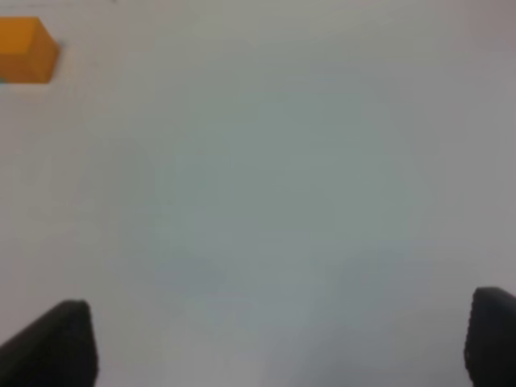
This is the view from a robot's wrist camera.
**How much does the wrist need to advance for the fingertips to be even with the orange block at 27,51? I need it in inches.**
12.2 in

